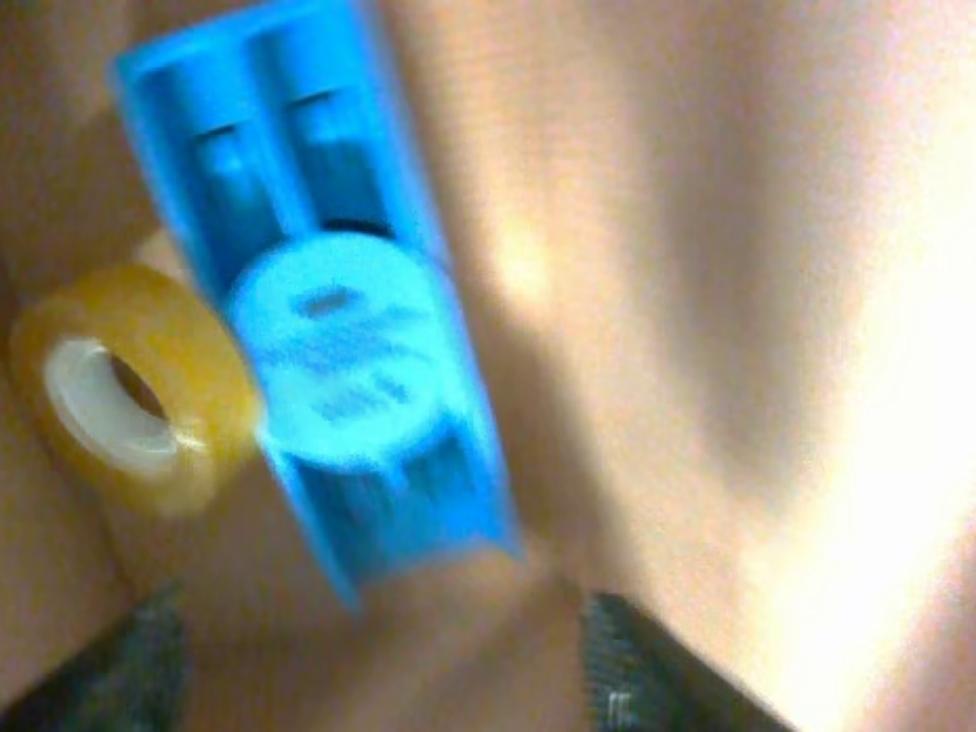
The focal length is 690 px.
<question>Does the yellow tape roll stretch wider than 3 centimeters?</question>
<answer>Yes.</answer>
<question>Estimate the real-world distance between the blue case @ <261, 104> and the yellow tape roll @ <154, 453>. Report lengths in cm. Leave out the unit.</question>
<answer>8.4</answer>
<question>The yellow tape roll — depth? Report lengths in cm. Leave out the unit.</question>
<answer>16.3</answer>
